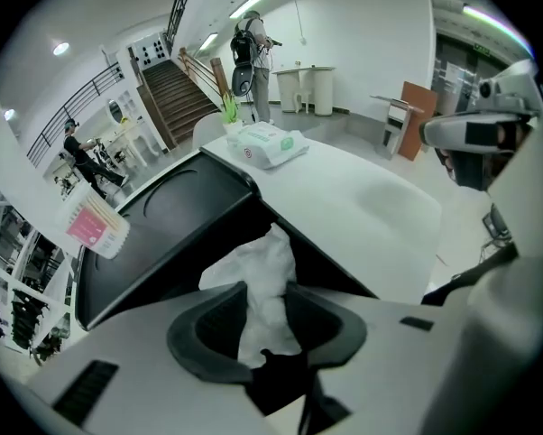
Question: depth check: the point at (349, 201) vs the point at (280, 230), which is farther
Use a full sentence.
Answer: Ranking the point at (349, 201) and the point at (280, 230) by depth, the farther comes out as the point at (349, 201).

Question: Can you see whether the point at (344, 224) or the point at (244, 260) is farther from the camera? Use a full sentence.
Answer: Between the point at (244, 260) and the point at (344, 224), the one that lies farther from the camera is the point at (344, 224).

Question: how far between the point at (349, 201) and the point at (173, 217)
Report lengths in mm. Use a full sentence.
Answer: The distance separating the point at (349, 201) and the point at (173, 217) is roughly 220 millimetres.

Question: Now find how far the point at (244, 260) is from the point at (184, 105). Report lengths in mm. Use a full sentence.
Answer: The estimated distance from the point at (244, 260) to the point at (184, 105) is 4057 millimetres.

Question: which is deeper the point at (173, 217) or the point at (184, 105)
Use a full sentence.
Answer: Between the point at (173, 217) and the point at (184, 105), the object deeper in the scene is the point at (184, 105).

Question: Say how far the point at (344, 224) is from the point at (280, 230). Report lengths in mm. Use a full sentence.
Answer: Going straight from the point at (344, 224) to the point at (280, 230) covers 94 millimetres.

